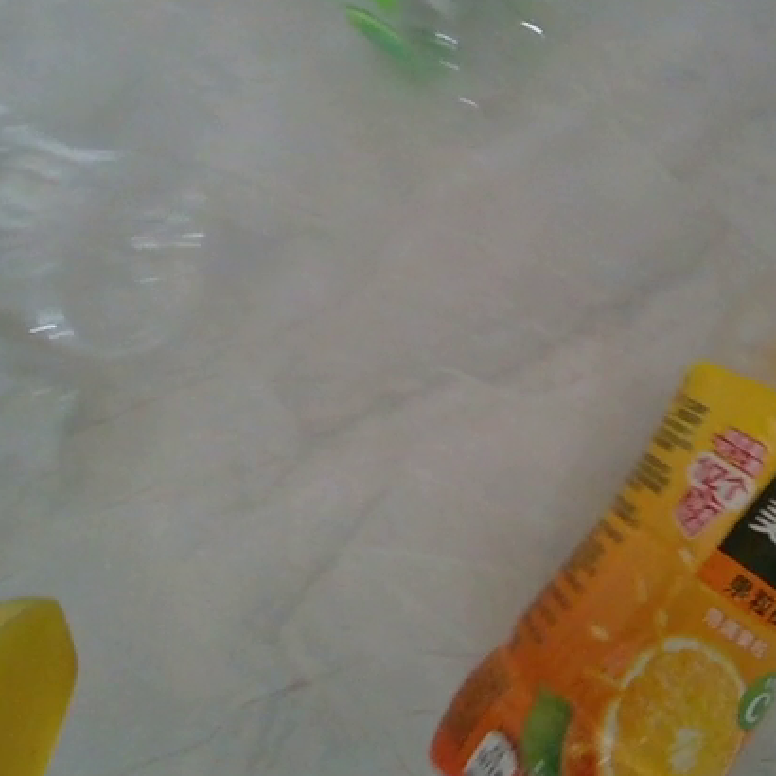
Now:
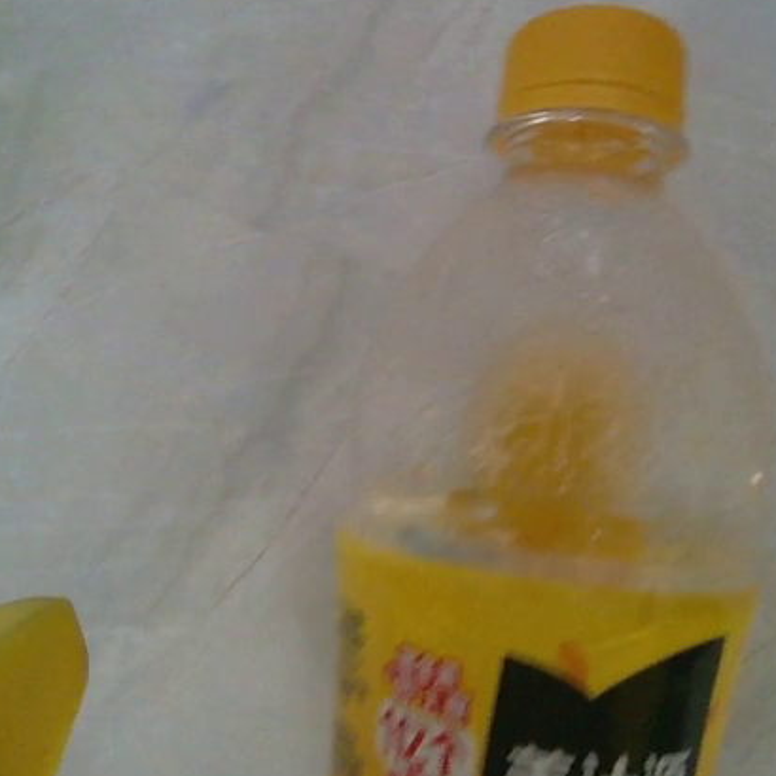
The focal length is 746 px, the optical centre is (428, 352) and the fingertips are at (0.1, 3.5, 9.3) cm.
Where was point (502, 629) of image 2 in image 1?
out of view
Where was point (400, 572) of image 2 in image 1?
[746, 392]
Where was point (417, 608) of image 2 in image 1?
[750, 412]
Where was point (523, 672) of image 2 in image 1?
out of view
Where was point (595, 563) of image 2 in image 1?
out of view
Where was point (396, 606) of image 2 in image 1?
[735, 408]
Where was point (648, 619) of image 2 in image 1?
out of view
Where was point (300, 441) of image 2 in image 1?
[640, 320]
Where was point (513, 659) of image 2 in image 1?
out of view
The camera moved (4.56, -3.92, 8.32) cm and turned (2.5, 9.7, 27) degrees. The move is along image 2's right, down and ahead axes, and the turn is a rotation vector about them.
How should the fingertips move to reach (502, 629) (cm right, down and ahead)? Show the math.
In image 1: out of view, so can't triangulate
Depth by eye ≈ 8.8 cm
Right of the camera = (x − centre x) × depth / focal length = (502 − 428) × 8.8 / 746 = 0.9 cm
Down from the camera = (y − centre y) × depth / focal length = (629 − 352) × 8.8 / 746 = 3.3 cm
Offset = (right, down, depth) − fingertips = (0.9, 3.3, 8.8) − (0.1, 3.5, 9.3) = (0.8, -0.2, -0.5) cm
Is that point where the fingertips would close? yes
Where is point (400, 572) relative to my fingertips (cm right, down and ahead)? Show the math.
In image 1: (746, 392)
Lens distortion: small
With the camera's turn undone = (746, 392) rotated by (-2.5, -9.7, -27) degrees = (602, 308)
Parallax in y = 308 − 572 = -264 px
Pixels from centre = 308 − 352 = -44 px
Depth = (focal length × move down − pixels from centre × move ahead) / parallax = (746 × (-3.92) − (-44) × 8.32) / (-264) = (-2924.32 − (-366.08)) / (-264) = -2558.24 / (-264) = 9.7 cm
Right of the camera = (x − centre x) × depth / focal length = (400 − 428) × 9.7 / 746 = -0.4 cm
Down from the camera = (y − centre y) × depth / focal length = (572 − 352) × 9.7 / 746 = 2.9 cm
Offset = (right, down, depth) − fingertips = (-0.4, 2.9, 9.7) − (0.1, 3.5, 9.3) = (-0.5, -0.6, 0.4) cm
Is that point where the fingertips would close? maybe
